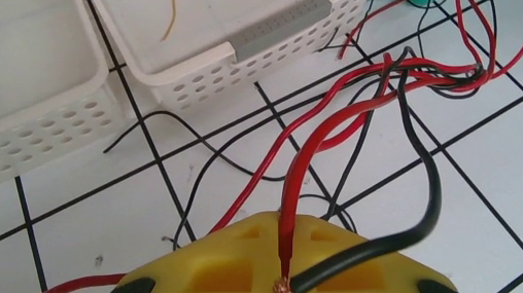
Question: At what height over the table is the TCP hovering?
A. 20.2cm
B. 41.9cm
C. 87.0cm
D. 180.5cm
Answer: A

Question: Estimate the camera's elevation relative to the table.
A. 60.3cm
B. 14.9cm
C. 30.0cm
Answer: C

